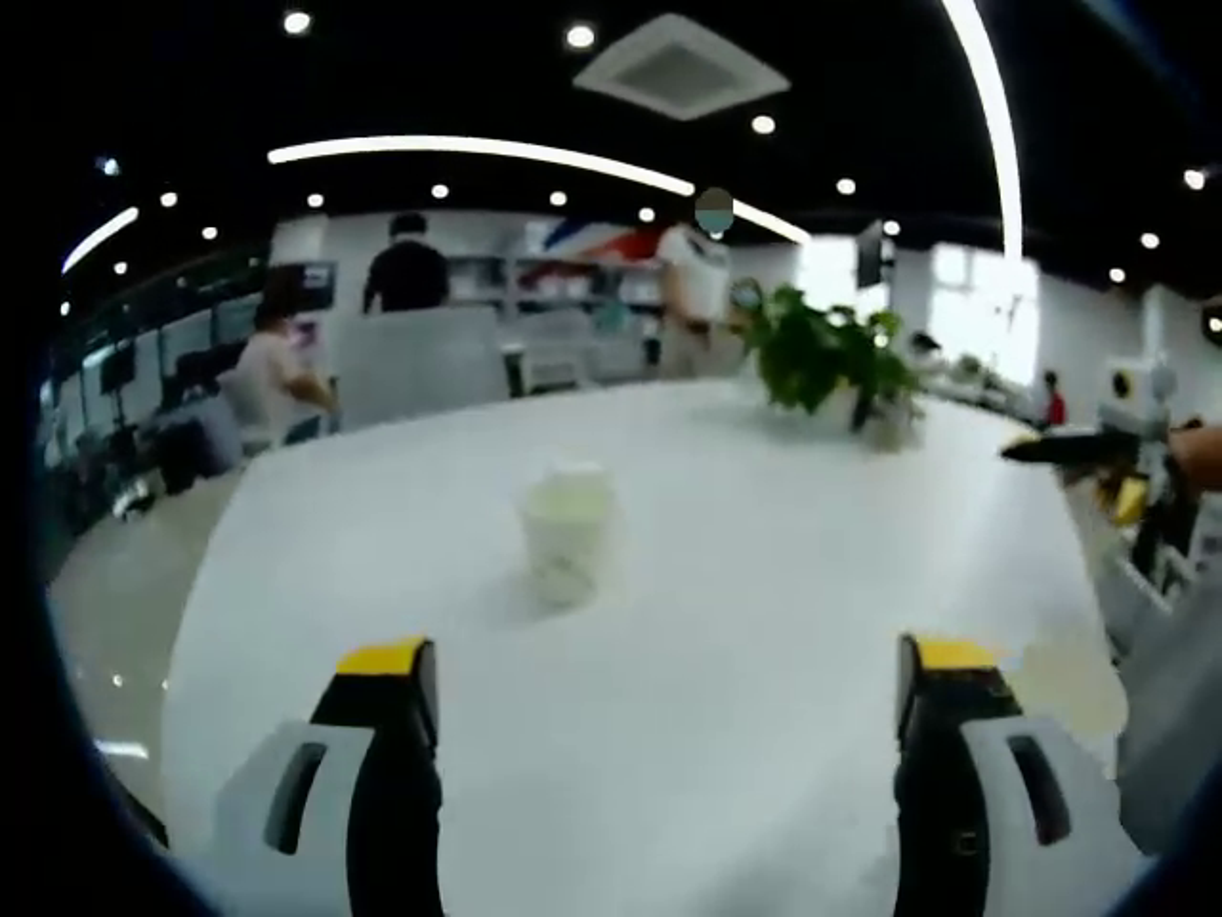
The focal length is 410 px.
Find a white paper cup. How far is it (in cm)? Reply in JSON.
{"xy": [569, 505], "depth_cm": 29.6}
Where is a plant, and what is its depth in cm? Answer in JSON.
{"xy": [812, 352], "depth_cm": 69.0}
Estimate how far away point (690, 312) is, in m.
1.533
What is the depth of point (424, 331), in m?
0.840
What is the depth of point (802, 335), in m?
0.688
